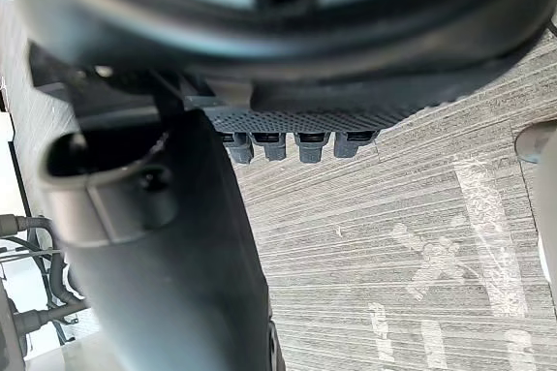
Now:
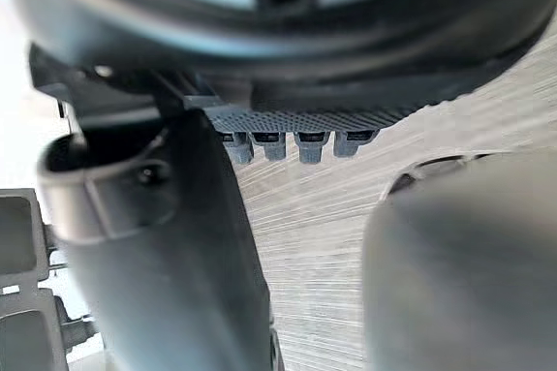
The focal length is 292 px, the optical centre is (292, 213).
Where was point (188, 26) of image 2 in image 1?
on the gripper
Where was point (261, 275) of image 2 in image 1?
on the gripper
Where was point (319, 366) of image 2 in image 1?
hidden
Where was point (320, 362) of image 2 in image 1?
hidden
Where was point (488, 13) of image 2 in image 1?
on the gripper
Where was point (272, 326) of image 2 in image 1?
on the gripper
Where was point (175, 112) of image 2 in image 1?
on the gripper
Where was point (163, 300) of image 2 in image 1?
on the gripper
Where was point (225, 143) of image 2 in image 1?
on the gripper
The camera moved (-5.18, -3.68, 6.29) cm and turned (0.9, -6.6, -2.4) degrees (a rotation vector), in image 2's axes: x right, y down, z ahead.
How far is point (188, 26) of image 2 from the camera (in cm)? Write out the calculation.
Same point in image 1: it moves with the camera, so can't triangulate
Depth by eye ~ 4.0 cm
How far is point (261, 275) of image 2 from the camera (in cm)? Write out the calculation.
Same point in image 1: it moves with the camera, so can't triangulate
Depth by eye ~ 6.5 cm
